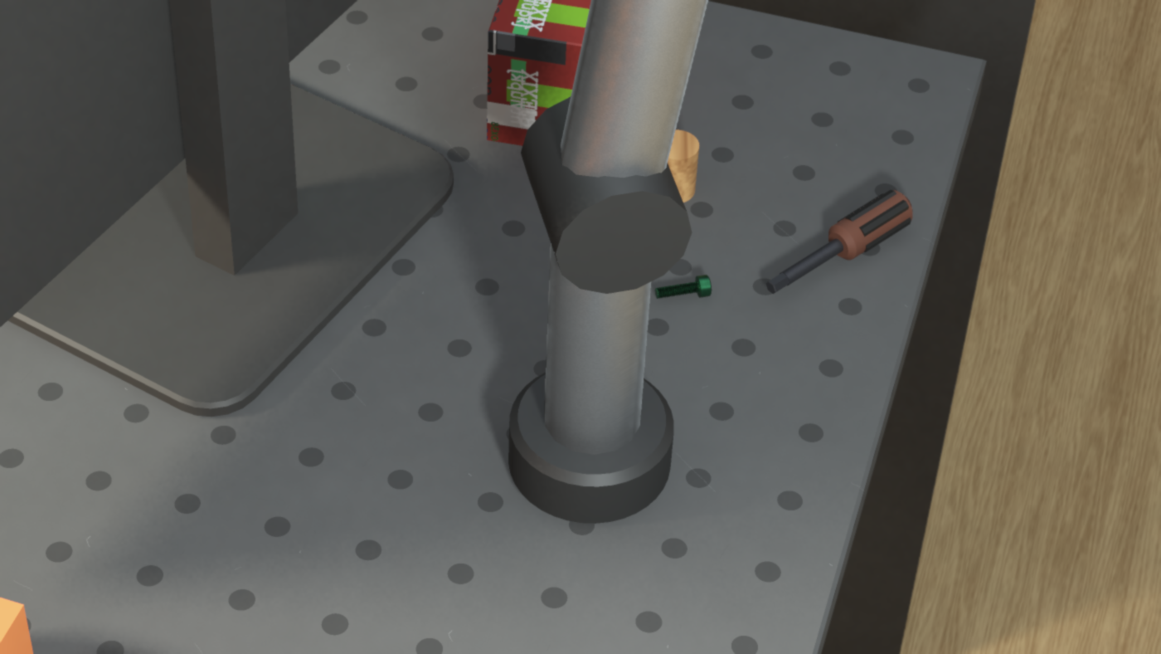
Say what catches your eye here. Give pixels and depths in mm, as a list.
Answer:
- screwdriver [853,235]: 1346 mm

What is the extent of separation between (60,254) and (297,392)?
13.8 cm

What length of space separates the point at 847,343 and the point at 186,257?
13.42 inches

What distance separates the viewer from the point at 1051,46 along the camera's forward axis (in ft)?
9.64

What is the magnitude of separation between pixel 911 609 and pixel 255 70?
1.27 meters

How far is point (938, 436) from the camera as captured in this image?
2085mm

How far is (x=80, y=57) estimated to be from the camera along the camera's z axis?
116.8 cm

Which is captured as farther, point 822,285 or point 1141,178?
point 1141,178

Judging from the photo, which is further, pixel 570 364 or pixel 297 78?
pixel 297 78

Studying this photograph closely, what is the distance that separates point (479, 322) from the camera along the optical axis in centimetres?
132.1

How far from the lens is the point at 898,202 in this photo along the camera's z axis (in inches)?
53.64

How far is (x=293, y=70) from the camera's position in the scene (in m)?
1.45

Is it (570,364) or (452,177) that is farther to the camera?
(452,177)

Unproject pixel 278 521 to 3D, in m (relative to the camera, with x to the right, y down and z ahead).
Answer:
(-0.143, 0.092, 1.226)

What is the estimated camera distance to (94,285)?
131.5 centimetres

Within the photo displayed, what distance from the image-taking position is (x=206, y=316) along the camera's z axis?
1303 millimetres

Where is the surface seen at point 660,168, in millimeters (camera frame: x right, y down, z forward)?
(34, -67, 1098)

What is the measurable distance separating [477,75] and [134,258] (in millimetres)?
235
